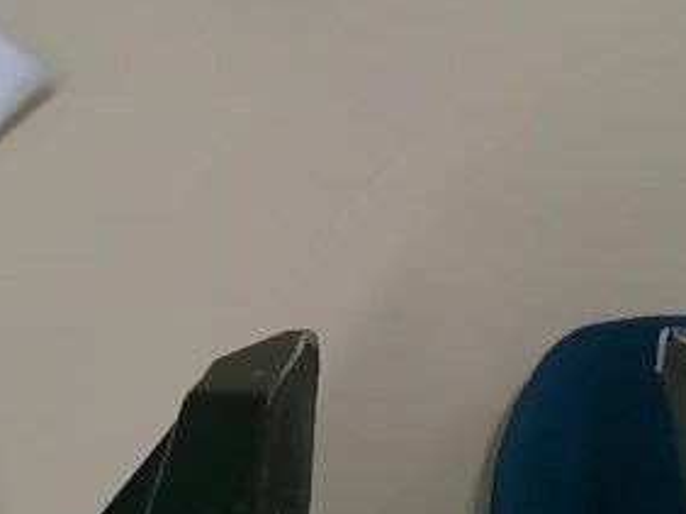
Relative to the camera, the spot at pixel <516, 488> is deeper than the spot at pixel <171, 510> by 6.1cm.
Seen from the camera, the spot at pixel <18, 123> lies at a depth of 19.2cm.
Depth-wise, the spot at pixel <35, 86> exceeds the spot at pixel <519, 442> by 6.1cm.
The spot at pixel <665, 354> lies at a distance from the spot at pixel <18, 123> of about 14.0cm.
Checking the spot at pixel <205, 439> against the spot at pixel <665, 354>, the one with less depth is the spot at pixel <205, 439>.
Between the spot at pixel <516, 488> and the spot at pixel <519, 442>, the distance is 0.7cm.
